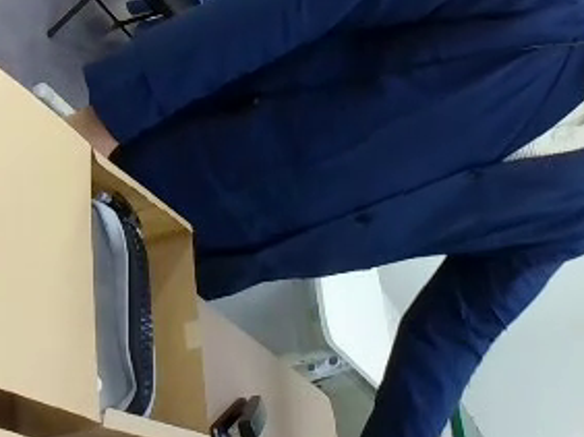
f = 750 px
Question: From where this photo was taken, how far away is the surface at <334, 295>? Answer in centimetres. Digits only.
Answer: 160.6

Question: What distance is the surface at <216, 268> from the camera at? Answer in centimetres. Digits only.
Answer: 97.2

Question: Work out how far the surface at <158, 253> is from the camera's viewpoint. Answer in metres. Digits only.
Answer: 0.761

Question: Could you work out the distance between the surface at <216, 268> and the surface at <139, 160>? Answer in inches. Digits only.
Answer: 6.9

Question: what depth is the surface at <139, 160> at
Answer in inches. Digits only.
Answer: 35.5

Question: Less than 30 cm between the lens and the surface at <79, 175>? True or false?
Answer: false

